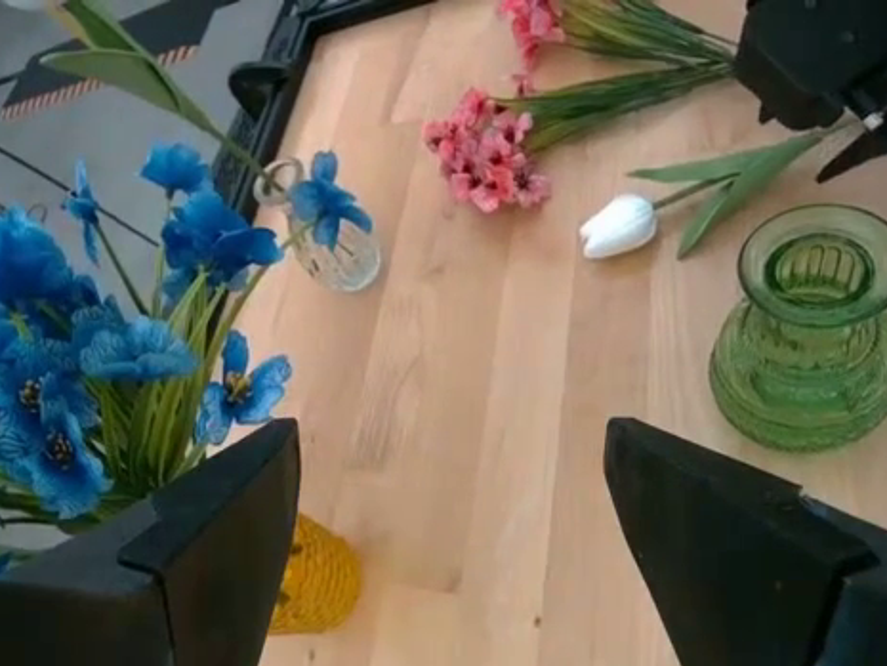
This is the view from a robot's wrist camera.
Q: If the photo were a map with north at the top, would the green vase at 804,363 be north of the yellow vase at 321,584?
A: Yes.
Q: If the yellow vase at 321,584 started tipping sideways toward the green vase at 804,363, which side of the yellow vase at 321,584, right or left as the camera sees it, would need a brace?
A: Right.
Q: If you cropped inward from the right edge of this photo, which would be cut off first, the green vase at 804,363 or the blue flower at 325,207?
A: The green vase.
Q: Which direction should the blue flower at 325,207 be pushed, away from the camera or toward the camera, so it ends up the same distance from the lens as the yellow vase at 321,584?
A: Away from the camera.
